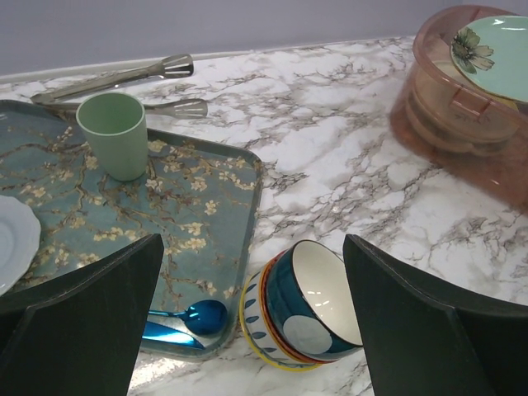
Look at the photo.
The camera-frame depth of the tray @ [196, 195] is 47.0 cm.
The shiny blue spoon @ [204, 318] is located 24.5 cm from the end effector's fingertips.
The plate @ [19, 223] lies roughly 38.4 cm from the fingertips.
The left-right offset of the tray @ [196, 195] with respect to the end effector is 9.4 cm to the left.
